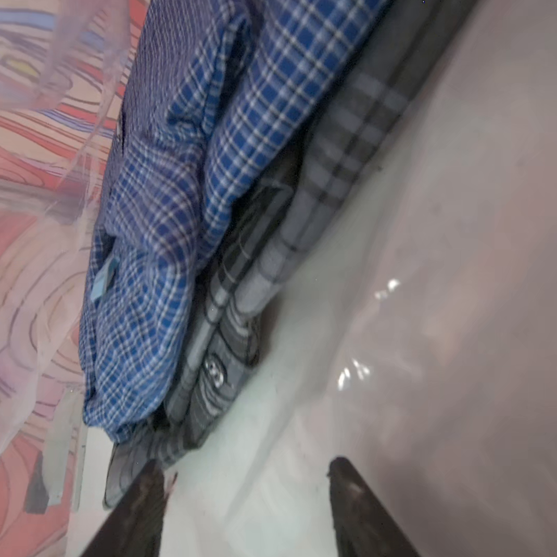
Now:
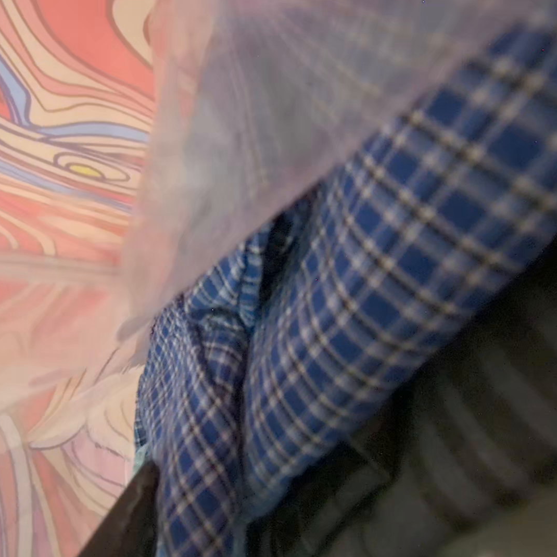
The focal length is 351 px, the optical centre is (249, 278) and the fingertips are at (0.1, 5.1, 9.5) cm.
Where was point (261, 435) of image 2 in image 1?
[216, 173]
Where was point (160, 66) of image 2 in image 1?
out of view
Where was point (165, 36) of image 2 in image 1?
out of view
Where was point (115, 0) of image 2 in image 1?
out of view
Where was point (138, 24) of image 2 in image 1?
out of view
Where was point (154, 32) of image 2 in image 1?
out of view
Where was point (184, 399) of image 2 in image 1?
[160, 178]
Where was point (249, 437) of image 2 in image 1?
[208, 184]
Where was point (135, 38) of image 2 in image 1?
out of view
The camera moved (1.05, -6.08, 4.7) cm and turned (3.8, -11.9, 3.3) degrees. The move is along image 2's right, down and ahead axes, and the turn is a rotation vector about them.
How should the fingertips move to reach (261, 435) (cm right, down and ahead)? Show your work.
Same point in image 1: (216, 173)
Lens distortion: small, but non-square pixels can throw off triangulation
Depth by eye ≈ 7.9 cm
Right of the camera ≈ 0.3 cm
Down from the camera ≈ 3.3 cm
Offset = (right, down, depth) − fingertips = (0.3, 3.3, 7.9) − (0.1, 5.1, 9.5) = (0.2, -1.8, -1.6) cm
Between the fingers? no
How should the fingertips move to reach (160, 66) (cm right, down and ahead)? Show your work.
Same point in image 1: out of view, so can't triangulate
Depth by eye ≈ 24.8 cm
Right of the camera ≈ -6.3 cm
Down from the camera ≈ -14.0 cm
Offset = (right, down, depth) − fingertips = (-6.3, -14.0, 24.8) − (0.1, 5.1, 9.5) = (-6.4, -19.1, 15.3) cm
Between the fingers? no
